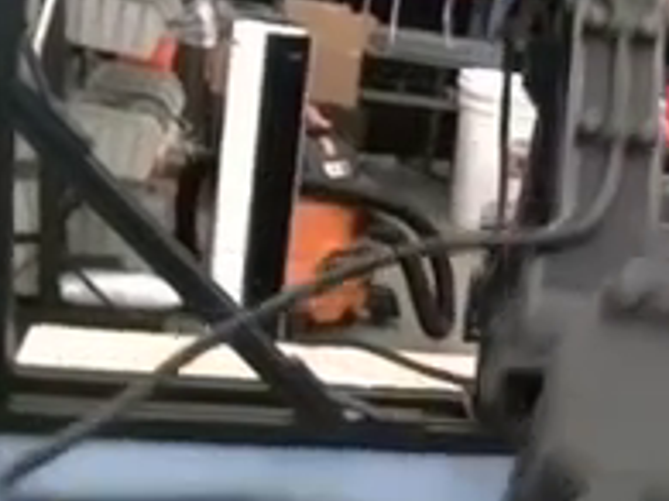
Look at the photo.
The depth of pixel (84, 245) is 3.02m.
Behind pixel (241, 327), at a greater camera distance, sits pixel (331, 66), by 3.06m.
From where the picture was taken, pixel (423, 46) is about 4.30m away.
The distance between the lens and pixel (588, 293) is 0.40m.
